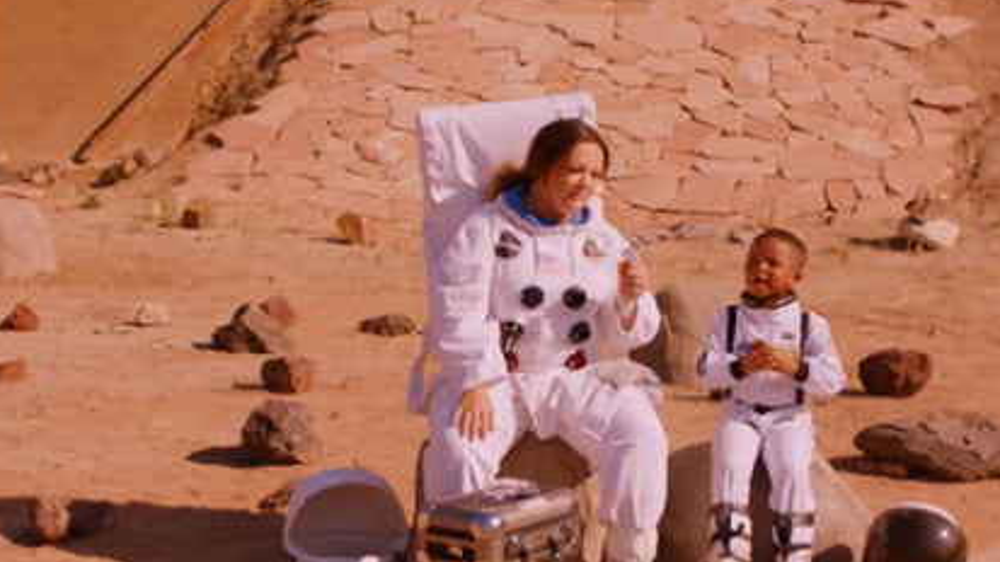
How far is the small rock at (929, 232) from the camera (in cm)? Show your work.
Endpoints: (897, 233), (959, 234)
Real span: about 40.1 cm
Span in the image = sqrt((959 - 897)^2 + (234 - 233)^2) = 62 px
Focal length: about 1740 px
Depth = focal length * real span / span in the image = 1740 * 40.1 / 62 = 1125.4 cm
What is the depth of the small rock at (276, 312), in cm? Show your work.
Endpoints: (264, 299), (295, 322)
Real span: about 20.8 cm
Span in the image = sqrt((295 - 264)^2 + (322 - 299)^2) = 39 px
Depth = focal length * real span / span in the image = 1740 * 20.8 / 39 = 928.0 cm
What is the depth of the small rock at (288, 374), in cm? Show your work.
Endpoints: (260, 374), (315, 374)
Real span: about 25.3 cm
Span in the image = 315 - 260 = 55 px
Depth = focal length * real span / span in the image = 1740 * 25.3 / 55 = 800.4 cm
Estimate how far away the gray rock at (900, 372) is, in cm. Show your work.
Endpoints: (858, 370), (933, 370)
Real span: about 34.4 cm
Span in the image = 933 - 858 = 75 px
Depth = focal length * real span / span in the image = 1740 * 34.4 / 75 = 798.1 cm
